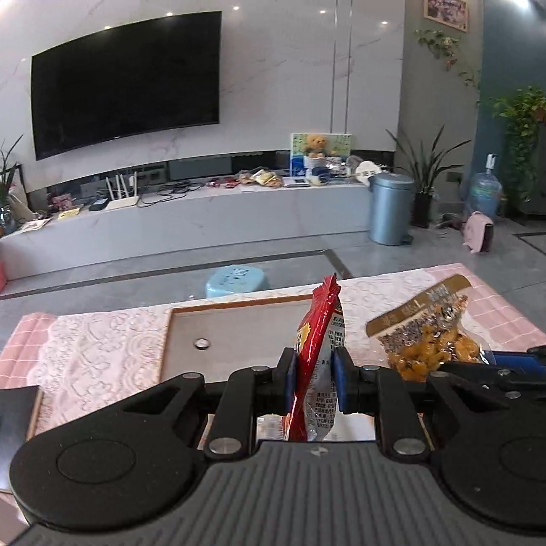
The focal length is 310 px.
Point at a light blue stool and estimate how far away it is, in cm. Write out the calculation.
Position in the image: (232, 279)
Edges: (206, 283), (264, 275)
Size in pixels = √((264 - 206)² + (283 - 275)²) = 59 px
Actual size ≈ 22.8 cm
Depth = focal length × actual size / size in pixels = 310 × 22.8 / 59 = 119.8 cm
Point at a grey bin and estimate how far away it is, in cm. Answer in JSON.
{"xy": [392, 190], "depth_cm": 167.4}
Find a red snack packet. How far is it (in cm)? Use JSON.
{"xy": [316, 363], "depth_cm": 13.6}
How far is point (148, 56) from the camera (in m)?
1.17
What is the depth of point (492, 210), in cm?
224.1
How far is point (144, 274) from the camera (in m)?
1.47
